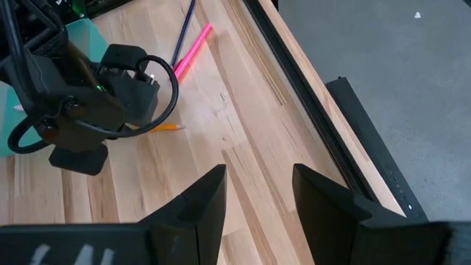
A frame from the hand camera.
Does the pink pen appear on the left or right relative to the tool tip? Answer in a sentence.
In this image, the pink pen sits on the gripper's left.
